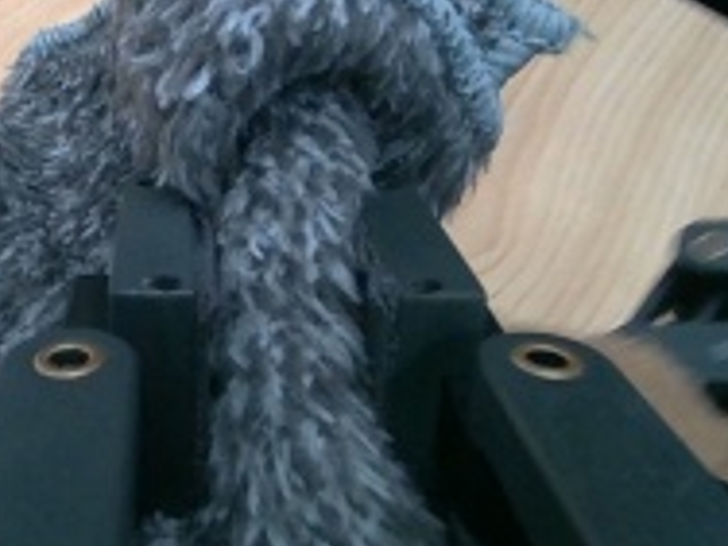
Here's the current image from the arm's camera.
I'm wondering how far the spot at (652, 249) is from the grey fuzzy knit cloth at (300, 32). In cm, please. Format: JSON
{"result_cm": 22.4}
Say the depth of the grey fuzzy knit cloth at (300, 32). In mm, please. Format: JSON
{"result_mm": 98}
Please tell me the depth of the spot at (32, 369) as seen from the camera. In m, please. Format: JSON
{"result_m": 0.072}
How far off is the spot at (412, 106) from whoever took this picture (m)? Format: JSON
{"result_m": 0.112}
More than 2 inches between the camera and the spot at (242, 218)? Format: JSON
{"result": true}
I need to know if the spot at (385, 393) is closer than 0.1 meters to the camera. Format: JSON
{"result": true}
